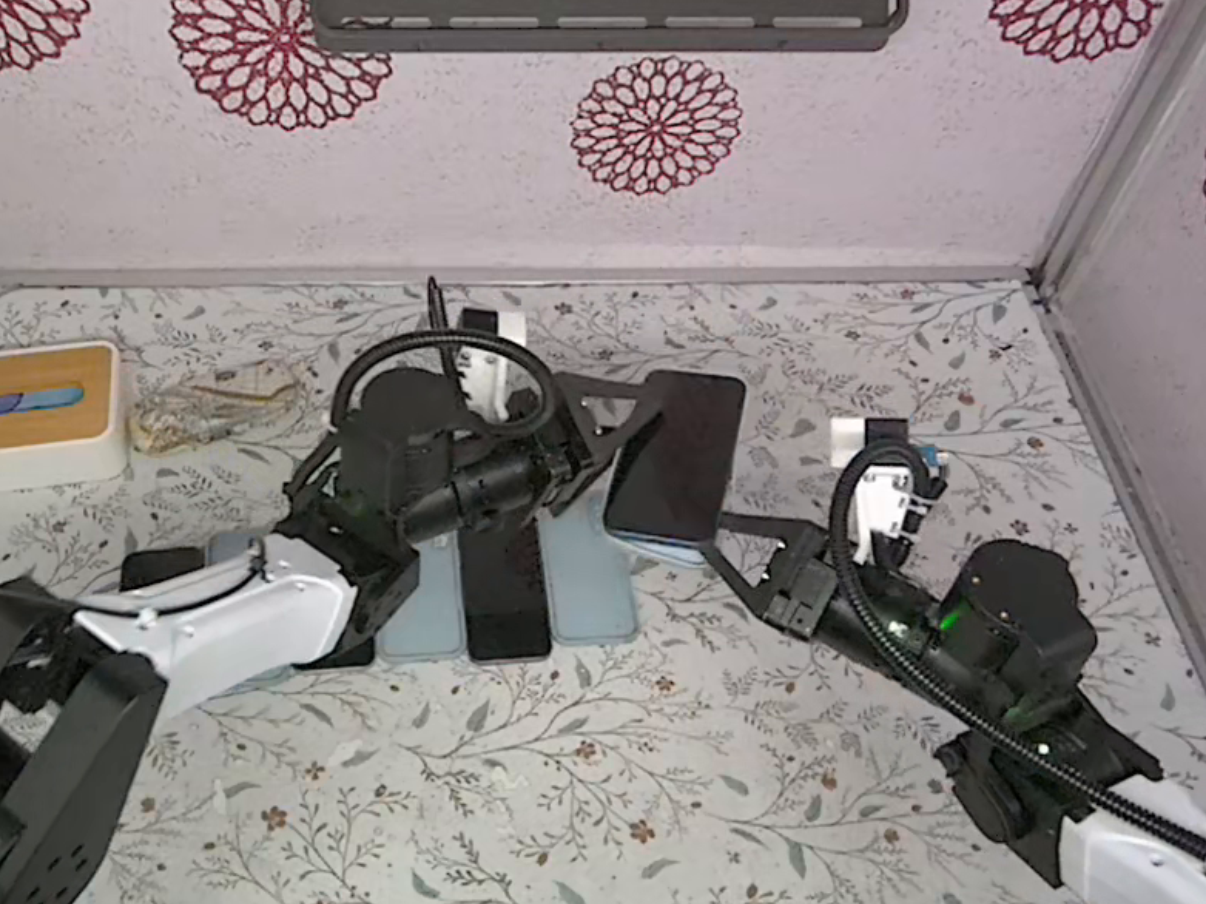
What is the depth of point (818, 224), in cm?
125.3
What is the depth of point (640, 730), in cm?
92.1
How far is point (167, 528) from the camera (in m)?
1.041
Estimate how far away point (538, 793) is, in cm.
88.8
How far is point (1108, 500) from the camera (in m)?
1.067
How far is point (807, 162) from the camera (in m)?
1.182
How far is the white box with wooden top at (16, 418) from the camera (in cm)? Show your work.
Edges: (9, 345), (22, 491)
True span: about 14.0 cm
Span in pixels = sqrt((22 - 9)^2 + (491 - 345)^2) = 147 px
Focal length: about 1150 px
Distance from the camera = focal length * true span / span in pixels = 1150 * 14.0 / 147 = 109.5 cm
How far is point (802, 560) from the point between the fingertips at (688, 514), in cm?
8.0
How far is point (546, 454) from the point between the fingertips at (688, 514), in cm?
10.2
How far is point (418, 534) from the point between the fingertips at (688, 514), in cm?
17.4
